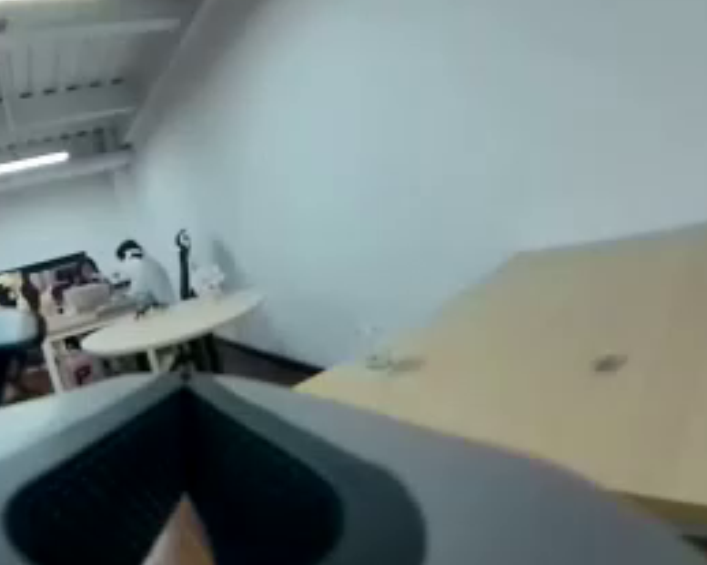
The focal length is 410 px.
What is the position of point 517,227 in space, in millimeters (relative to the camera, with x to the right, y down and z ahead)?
(562, -168, 1479)

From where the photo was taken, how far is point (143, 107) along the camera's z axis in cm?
329.0

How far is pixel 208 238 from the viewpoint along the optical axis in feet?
10.885

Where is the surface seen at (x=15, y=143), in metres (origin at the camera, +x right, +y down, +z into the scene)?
(-3.845, -1.531, 3.476)

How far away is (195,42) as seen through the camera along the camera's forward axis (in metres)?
2.435

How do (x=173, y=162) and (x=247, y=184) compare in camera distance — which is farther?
(x=173, y=162)

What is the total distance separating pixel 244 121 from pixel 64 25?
1.310 metres

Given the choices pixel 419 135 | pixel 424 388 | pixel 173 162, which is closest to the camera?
pixel 424 388

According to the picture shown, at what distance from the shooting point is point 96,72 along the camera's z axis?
116.95 inches

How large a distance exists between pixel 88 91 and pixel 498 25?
3.746 meters

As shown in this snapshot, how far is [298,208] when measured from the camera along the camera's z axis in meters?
2.312

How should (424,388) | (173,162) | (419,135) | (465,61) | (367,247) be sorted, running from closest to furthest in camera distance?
(424,388)
(465,61)
(419,135)
(367,247)
(173,162)

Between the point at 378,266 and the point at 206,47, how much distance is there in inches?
73.46

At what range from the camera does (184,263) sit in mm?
3241

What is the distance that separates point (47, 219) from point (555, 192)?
5.024m

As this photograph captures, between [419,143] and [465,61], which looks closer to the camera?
[465,61]

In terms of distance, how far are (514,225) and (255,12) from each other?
1706 millimetres

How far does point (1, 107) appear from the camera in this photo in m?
2.602

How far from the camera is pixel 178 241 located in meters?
3.212

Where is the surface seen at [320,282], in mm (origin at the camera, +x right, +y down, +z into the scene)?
(-178, 2, 2388)

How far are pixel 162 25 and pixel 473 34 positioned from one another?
2.086 metres

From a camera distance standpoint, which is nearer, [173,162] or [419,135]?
[419,135]

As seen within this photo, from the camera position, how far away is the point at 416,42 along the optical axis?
1.446 metres
